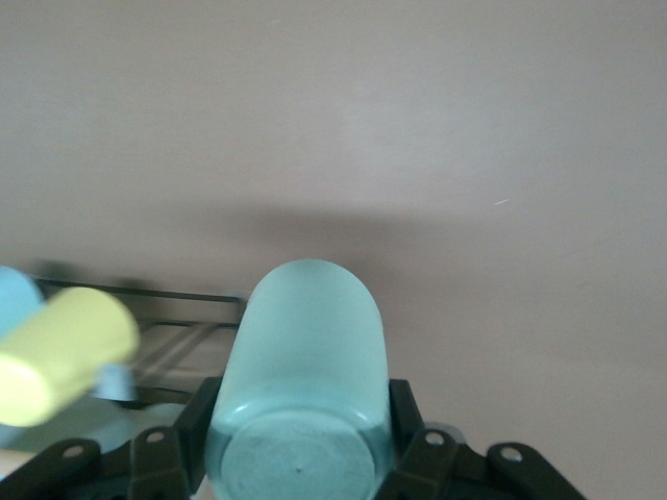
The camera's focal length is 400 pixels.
Next: the rack located at (176, 313) or the mint cup located at (301, 384), which is closer to the camera?
the mint cup

Next: the surface at (202, 467) or the surface at (567, 64), which is closer to the camera?
the surface at (202, 467)

Next: the surface at (416, 361) or the surface at (109, 328), which is closer to the camera?
the surface at (109, 328)

What's the distance from my viewpoint to the surface at (581, 239)? Roughly is fine.
~36 cm

Determine whether the surface at (278, 119) is positioned at a distance of less than 55 cm from the camera.
yes

Taking depth into account, what's the distance between the mint cup located at (301, 384) and the rack located at (176, 313)? Roughly is fine.
~31 cm

